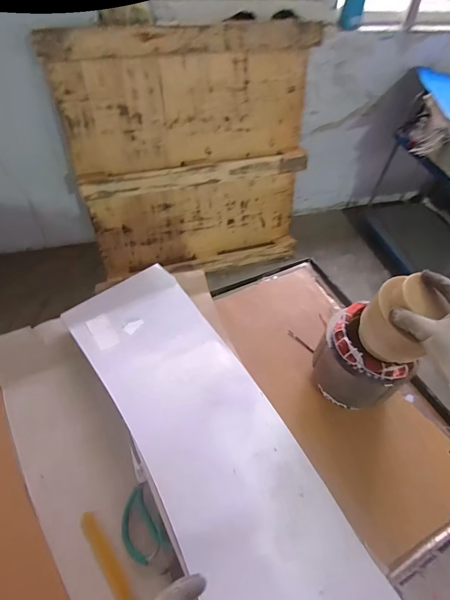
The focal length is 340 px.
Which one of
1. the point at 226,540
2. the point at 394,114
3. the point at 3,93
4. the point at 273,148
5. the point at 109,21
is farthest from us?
the point at 394,114

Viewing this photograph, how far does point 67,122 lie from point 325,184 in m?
1.63

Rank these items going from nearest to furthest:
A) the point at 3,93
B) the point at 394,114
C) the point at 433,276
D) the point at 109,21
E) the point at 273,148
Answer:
the point at 433,276 → the point at 109,21 → the point at 3,93 → the point at 273,148 → the point at 394,114

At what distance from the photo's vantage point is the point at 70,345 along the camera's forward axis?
68.8 cm

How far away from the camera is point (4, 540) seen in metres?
0.51

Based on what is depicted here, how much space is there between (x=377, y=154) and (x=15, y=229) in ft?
7.07

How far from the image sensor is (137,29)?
1222 mm

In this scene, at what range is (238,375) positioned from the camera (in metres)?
0.68

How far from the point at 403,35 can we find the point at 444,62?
24.3 cm

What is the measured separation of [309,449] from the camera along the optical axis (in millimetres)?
602

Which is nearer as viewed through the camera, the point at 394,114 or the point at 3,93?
the point at 3,93

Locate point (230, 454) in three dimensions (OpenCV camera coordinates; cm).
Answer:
(1.0, 26.1, 56.9)

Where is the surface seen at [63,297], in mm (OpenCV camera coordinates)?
(-1008, -17, 2105)

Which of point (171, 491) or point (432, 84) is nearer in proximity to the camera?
point (171, 491)

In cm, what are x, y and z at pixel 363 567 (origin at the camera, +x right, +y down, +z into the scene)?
(20.1, 38.8, 48.9)

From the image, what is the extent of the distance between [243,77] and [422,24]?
35.39 inches

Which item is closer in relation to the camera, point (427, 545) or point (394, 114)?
point (427, 545)

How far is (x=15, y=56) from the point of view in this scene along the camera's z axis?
1354 mm

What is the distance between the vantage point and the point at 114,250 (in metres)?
1.82

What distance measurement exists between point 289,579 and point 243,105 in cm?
167.7

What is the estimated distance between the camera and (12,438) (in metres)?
0.59

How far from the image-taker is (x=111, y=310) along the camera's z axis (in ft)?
2.33

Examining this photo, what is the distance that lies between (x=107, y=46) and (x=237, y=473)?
4.788 feet
